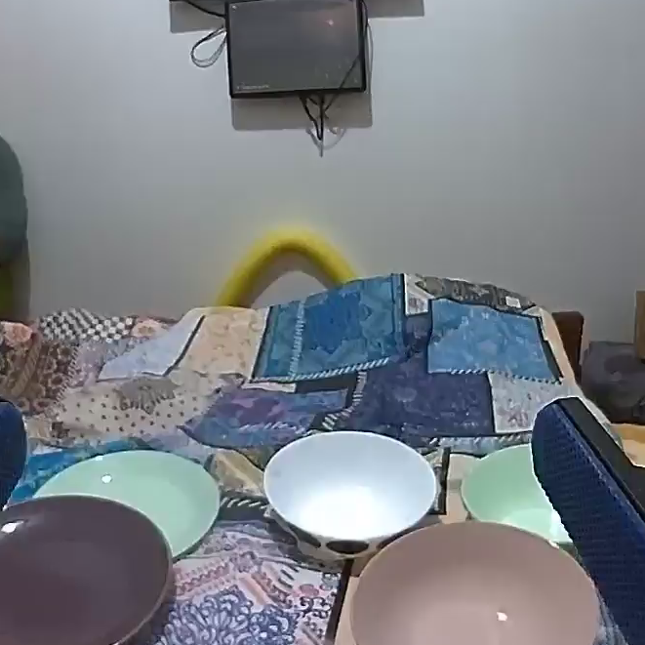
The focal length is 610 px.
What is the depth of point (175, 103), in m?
1.83
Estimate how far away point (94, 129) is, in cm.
188.0
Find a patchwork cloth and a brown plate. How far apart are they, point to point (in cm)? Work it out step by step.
Patchwork cloth: pixel (350, 328), depth ~ 99.7 cm
Brown plate: pixel (68, 579), depth ~ 40.4 cm
Offset across the image ~ 31.3 cm
Depth offset = 99.7 - 40.4 = 59.3 cm
Distance = sqrt(offset across the image**2 + depth offset**2) = sqrt(31.3**2 + 59.3**2) = 67.1 cm
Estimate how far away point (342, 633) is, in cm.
34.4
